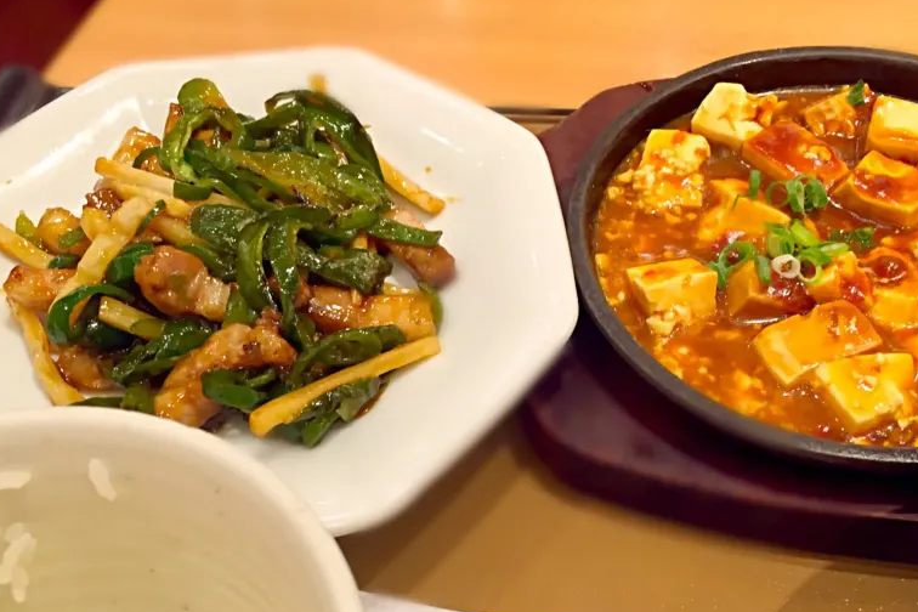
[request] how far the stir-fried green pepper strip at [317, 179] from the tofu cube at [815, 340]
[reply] 14.5 centimeters
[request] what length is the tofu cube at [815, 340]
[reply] 3.1 centimeters
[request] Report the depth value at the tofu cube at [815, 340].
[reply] 37.4 centimeters
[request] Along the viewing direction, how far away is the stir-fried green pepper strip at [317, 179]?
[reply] 39.3 centimeters
